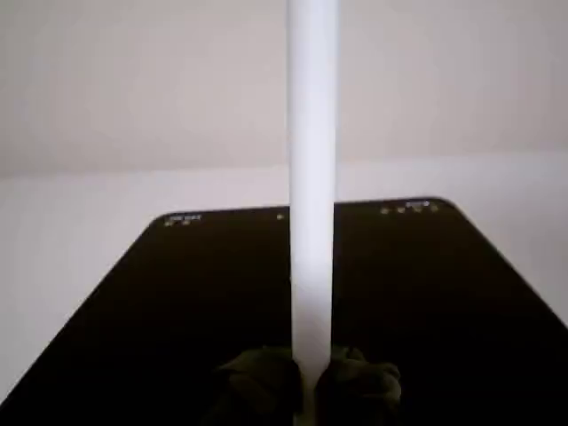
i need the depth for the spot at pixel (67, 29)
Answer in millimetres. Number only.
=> 314
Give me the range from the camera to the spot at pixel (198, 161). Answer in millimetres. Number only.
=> 356
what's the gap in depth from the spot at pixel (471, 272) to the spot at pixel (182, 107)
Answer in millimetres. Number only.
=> 184
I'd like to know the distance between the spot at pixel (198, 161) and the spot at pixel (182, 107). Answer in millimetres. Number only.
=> 59
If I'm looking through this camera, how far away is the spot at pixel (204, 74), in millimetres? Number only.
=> 320
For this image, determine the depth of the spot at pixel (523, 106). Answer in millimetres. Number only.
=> 298
